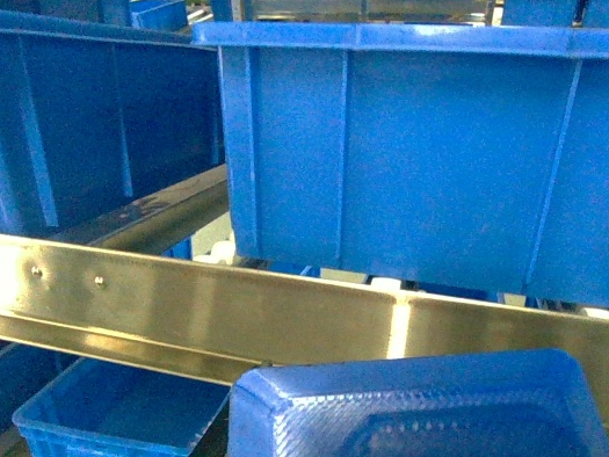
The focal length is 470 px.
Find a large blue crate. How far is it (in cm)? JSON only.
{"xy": [385, 158], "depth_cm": 32.1}
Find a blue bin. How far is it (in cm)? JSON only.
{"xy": [476, 448], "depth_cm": 6.2}
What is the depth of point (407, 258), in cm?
34.7
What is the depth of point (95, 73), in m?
0.39
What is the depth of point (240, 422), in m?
0.07
